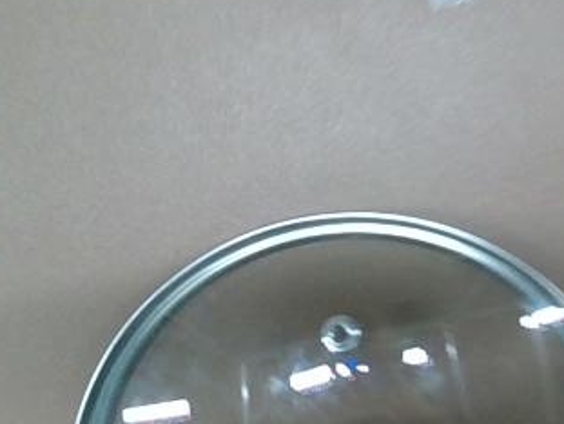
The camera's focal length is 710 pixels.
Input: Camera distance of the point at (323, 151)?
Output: About 8 inches.
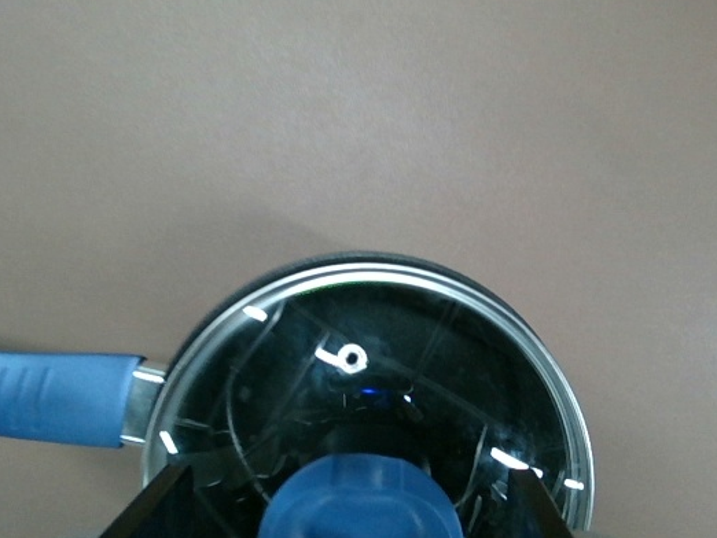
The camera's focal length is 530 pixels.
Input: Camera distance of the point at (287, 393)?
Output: About 7 inches.
